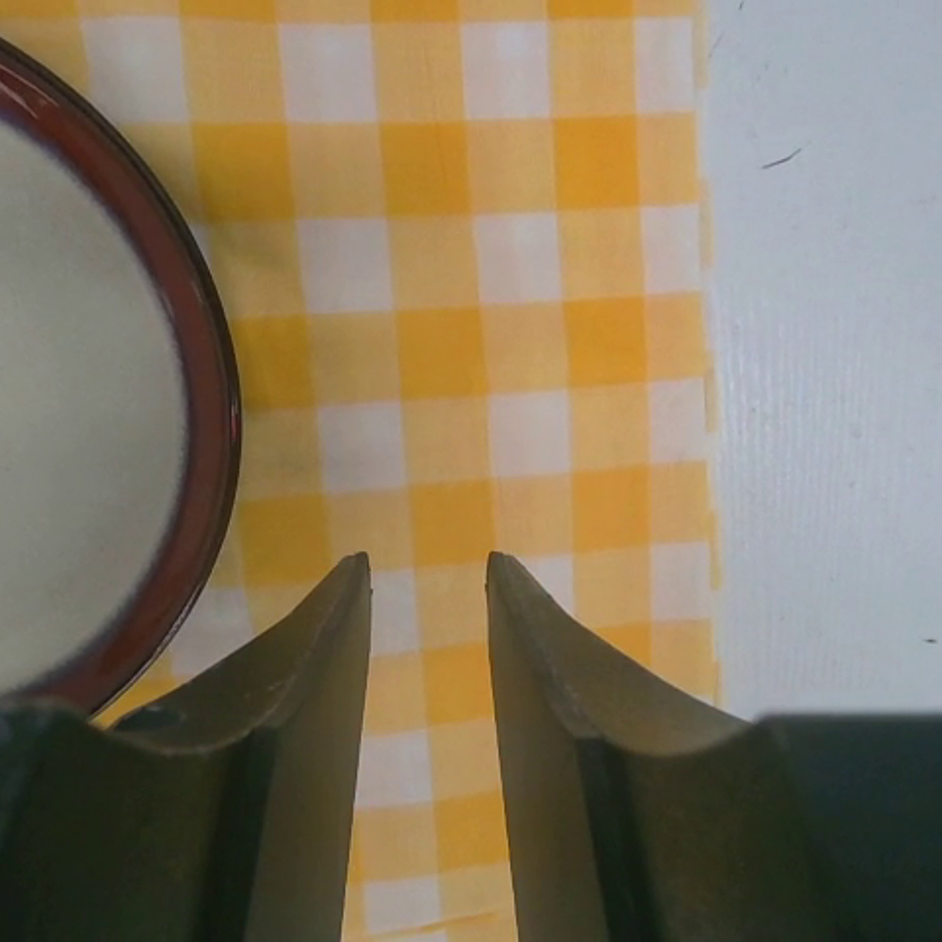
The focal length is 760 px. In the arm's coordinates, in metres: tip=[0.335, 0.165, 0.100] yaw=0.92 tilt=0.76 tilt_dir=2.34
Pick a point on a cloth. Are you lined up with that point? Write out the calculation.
Cloth: pixel (438, 197)
Spot straight below the gripper: (398, 505)
Gap right in the picture ≈ 0.012 m
Gap up in the picture ≈ 0.090 m
Picture right, in the arm's axes = (cos(yaw), sin(yaw)) = (cos(0.92), sin(0.92)) = (0.606, 0.796)
Picture up, in the arm's axes = (-sin(yaw), cos(yaw)) = (-0.796, 0.606)
Move = gap right × picture right + gap up × picture up = 0.012 × (0.606, 0.796) + 0.090 × (-0.796, 0.606) = (-0.064, 0.064) m
Target = tip + move = (0.335, 0.165) + (-0.064, 0.064) = (0.271, 0.229) m
Length of the move = √((-0.064)² + 0.064²) = 0.091 m
Lined up (within 0.02 m)? 0.091 ≥ 0.02, so no
